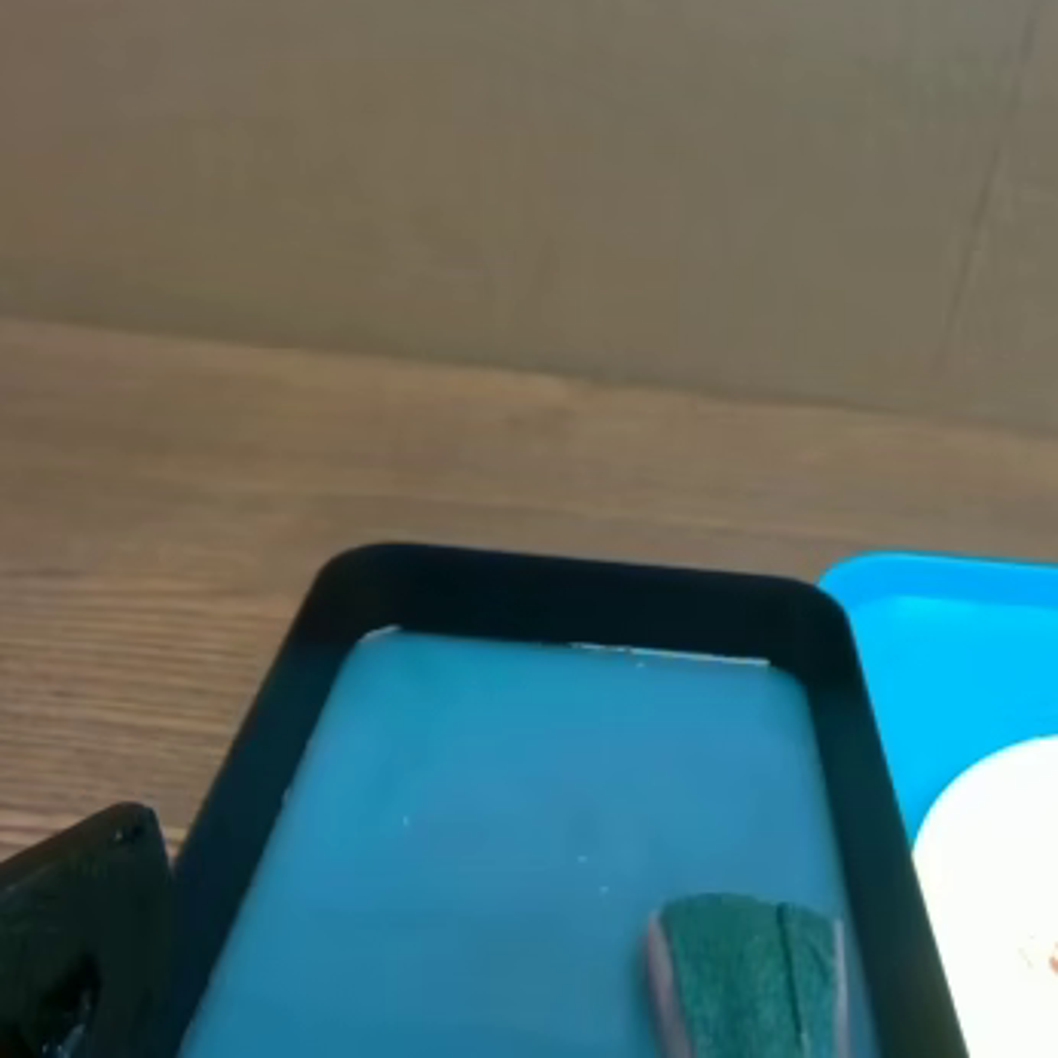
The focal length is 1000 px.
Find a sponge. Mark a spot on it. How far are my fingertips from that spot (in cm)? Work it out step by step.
Where the fingertips would meet: at (642, 861), depth ≈ 9.5 cm
Sponge: at (747, 967), depth ≈ 24.3 cm
Forward = object depth − fingertip depth = 24.3 − 9.5 = 14.8 cm
Right of the fingertips ≈ 2.4 cm
Down from the fingertips ≈ 7.9 cm
Distance = √(forward² + right² + down²) = √(14.8² + 2.4² + 7.9²) = 16.9 cm
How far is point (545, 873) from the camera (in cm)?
28.9
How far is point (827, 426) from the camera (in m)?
0.596
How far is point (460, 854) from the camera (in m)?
0.292
